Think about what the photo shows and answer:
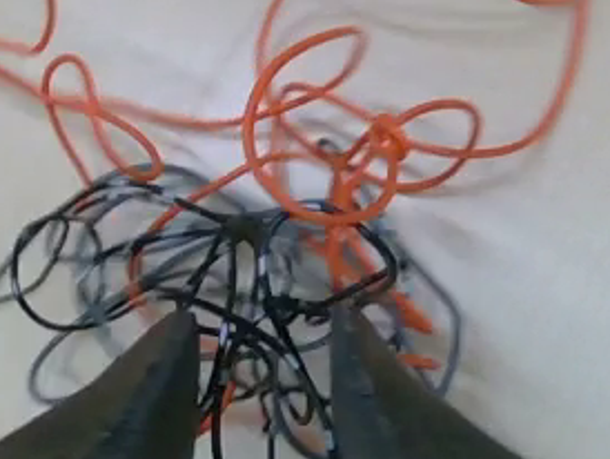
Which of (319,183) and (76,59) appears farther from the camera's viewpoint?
(76,59)

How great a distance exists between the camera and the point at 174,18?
0.764 feet

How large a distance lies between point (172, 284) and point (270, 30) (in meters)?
0.069

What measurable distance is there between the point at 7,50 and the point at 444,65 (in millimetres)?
122

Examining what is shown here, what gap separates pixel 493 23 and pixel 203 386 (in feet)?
0.361

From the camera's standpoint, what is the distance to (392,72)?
213mm

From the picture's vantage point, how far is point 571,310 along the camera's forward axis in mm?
191

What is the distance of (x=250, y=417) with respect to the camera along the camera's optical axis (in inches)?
8.06

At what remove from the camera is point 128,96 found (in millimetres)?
231

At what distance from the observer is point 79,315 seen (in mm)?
222

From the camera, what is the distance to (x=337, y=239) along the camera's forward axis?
0.202 metres

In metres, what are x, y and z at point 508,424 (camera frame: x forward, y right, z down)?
(0.190, 0.044, 0.042)

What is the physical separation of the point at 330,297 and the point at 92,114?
0.274ft

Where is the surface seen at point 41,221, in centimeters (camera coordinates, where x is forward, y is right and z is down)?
(22.8, -6.9, -0.2)

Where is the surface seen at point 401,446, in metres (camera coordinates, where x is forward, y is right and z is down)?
(0.087, 0.010, 0.021)

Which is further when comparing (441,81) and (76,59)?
(76,59)

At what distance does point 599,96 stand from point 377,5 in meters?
0.058

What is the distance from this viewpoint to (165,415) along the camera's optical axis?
0.107 m

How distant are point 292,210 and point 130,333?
5.2 cm

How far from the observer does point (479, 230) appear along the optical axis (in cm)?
20.0
